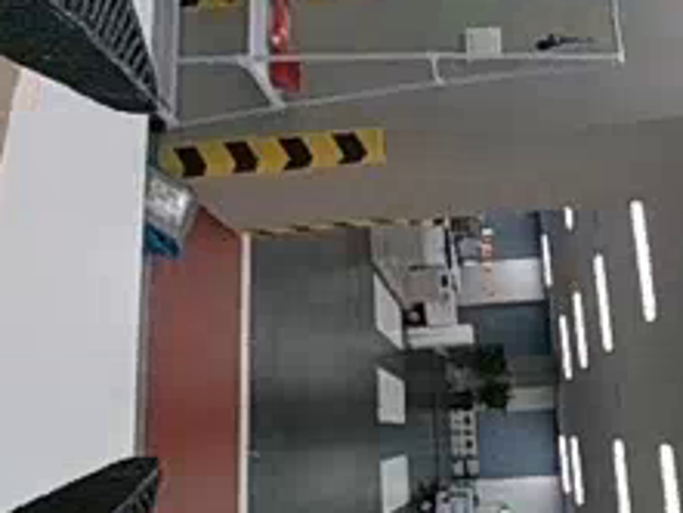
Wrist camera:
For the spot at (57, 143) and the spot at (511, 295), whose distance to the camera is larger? spot at (511, 295)
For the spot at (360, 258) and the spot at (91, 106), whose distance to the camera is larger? spot at (360, 258)
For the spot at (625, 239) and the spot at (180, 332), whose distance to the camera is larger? spot at (625, 239)
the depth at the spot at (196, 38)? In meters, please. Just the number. 2.55
